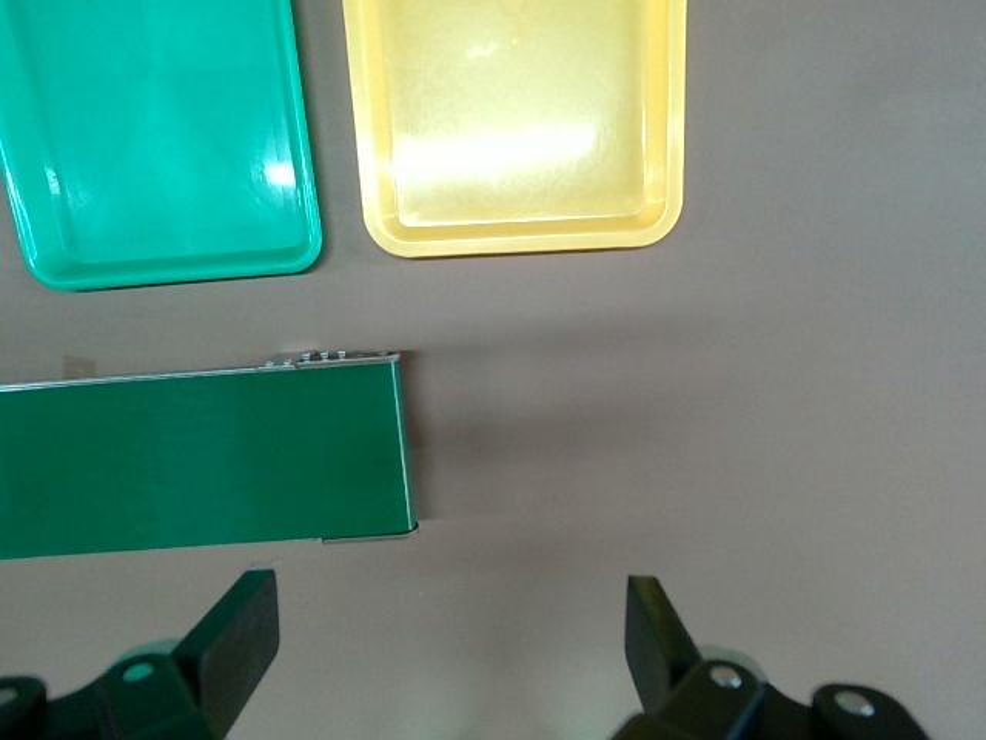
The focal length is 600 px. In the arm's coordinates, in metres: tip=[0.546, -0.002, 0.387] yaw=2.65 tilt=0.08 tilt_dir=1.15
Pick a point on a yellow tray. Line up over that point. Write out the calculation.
Yellow tray: at (515, 124)
Going straight down, the gripper lands at: (478, 355)
Error right in the image ~ 0.035 m
Error up in the image ~ 0.199 m
Image right, in the arm's axes = (cos(yaw), sin(yaw)) = (cos(2.65), sin(2.65)) = (-0.882, 0.472)
Image up, in the arm's axes = (-sin(yaw), cos(yaw)) = (-0.472, -0.882)
Move = error right * image right + error up * image up = 0.035 * (-0.882, 0.472) + 0.199 * (-0.472, -0.882) = (-0.125, -0.159) m
New position = tip + move = (0.546, -0.002) + (-0.125, -0.159) = (0.421, -0.161) m
Length of the move = sqrt((-0.125)**2 + (-0.159)**2) = 0.202 m
Lined up already (within 0.02 m)? 0.202 >= 0.02, so no
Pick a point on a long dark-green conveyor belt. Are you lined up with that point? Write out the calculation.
Long dark-green conveyor belt: at (202, 463)
Going straight down, the gripper lands at: (478, 355)
Error right in the image ~ -0.231 m
Error up in the image ~ -0.077 m
Image right, in the arm's axes = (cos(yaw), sin(yaw)) = (cos(2.65), sin(2.65)) = (-0.882, 0.472)
Image up, in the arm's axes = (-sin(yaw), cos(yaw)) = (-0.472, -0.882)
Move = error right * image right + error up * image up = -0.231 * (-0.882, 0.472) + (-0.077) * (-0.472, -0.882) = (0.240, -0.041) m
New position = tip + move = (0.546, -0.002) + (0.240, -0.041) = (0.786, -0.043) m
Length of the move = sqrt(0.240**2 + (-0.041)**2) = 0.243 m
Lined up (within 0.02 m)? 0.243 >= 0.02, so no
